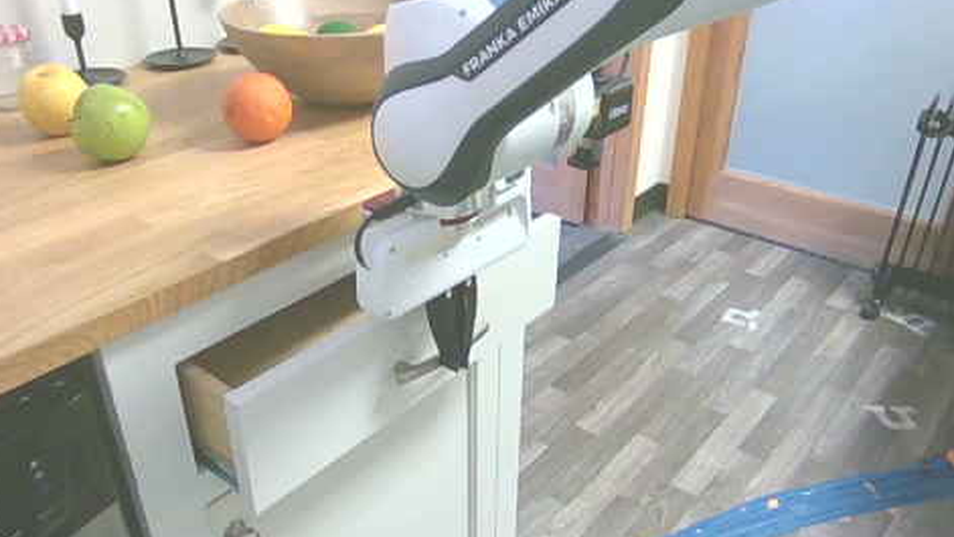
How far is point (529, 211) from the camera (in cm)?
75.4
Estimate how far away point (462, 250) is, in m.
0.706
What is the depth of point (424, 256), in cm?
67.5
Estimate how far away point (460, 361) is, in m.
0.761
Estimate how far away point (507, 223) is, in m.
0.742
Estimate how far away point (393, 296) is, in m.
0.659
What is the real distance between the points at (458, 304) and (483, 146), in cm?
27.1
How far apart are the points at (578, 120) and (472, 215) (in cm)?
14.3
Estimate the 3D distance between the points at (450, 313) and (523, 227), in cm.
11.1
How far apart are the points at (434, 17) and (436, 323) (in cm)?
28.2
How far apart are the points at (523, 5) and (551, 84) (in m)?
0.047
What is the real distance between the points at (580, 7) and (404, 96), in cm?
13.2
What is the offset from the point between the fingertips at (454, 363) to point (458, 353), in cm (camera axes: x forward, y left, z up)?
-1.8, -0.3, 1.2
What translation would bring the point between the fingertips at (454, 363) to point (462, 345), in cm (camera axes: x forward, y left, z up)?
-1.6, -0.7, 1.9
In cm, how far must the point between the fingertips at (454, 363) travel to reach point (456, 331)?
4.5
